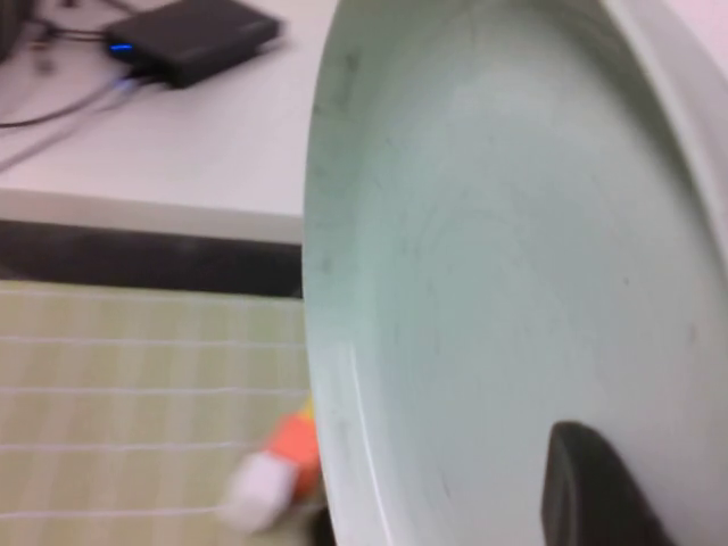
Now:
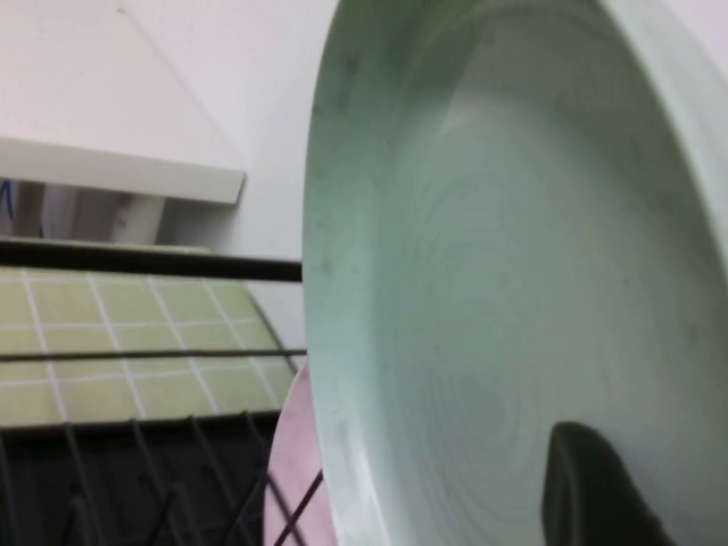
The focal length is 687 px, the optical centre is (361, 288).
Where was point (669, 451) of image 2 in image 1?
moved
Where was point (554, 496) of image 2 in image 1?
on the gripper
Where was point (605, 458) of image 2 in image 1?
on the gripper
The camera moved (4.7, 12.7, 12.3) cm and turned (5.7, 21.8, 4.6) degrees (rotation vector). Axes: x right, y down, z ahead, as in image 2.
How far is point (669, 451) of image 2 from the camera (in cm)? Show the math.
Same point in image 1: it moved, so can't triangulate
Estimated depth ≈ 10.9 cm
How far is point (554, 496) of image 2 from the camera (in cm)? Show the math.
Same point in image 1: it moves with the camera, so can't triangulate
Estimated depth ≈ 10.9 cm
